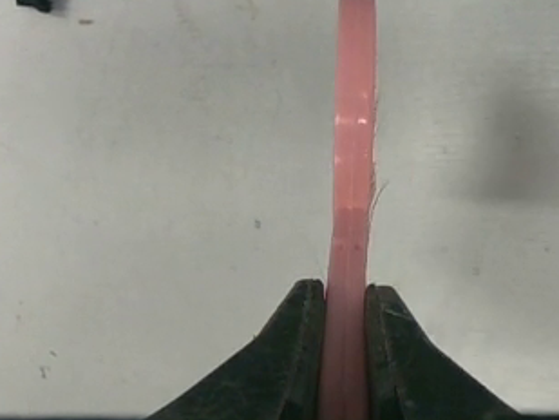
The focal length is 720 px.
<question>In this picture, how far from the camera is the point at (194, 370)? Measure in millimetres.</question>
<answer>About 445 mm.</answer>
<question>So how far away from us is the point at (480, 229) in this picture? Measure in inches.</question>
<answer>Depth: 14.0 in.</answer>
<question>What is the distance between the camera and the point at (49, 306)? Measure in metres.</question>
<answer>It's roughly 0.504 m from the lens.</answer>
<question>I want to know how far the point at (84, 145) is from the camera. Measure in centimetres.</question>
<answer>Looks like 48.6 cm.</answer>
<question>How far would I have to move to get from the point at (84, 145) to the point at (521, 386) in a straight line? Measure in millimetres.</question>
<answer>Roughly 314 mm in a straight line.</answer>
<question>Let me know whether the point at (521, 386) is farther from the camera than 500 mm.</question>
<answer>No.</answer>
